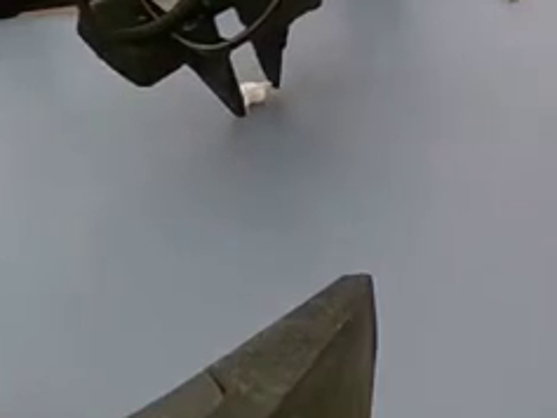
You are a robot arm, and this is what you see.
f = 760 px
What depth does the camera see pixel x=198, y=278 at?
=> 47 centimeters
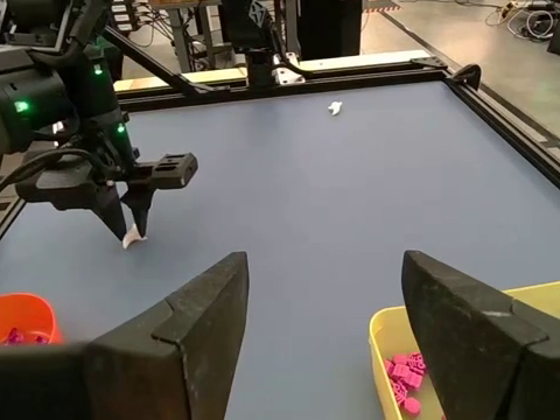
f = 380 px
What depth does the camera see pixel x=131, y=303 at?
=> 39 centimeters
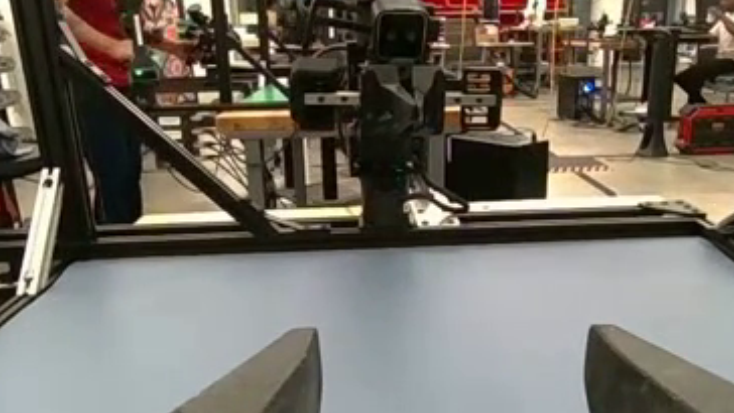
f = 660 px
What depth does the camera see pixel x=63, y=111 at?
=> 73 centimeters
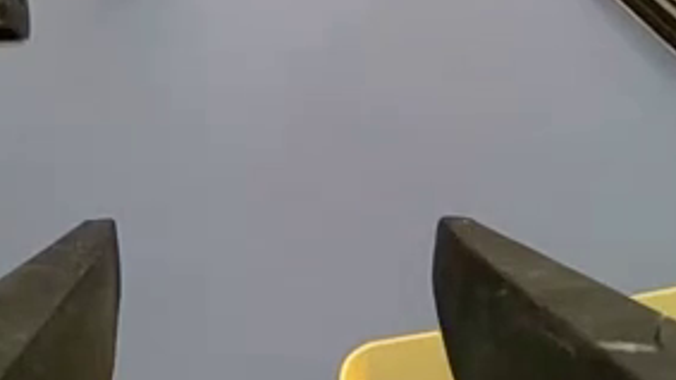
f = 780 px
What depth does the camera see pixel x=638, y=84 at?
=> 54 centimeters
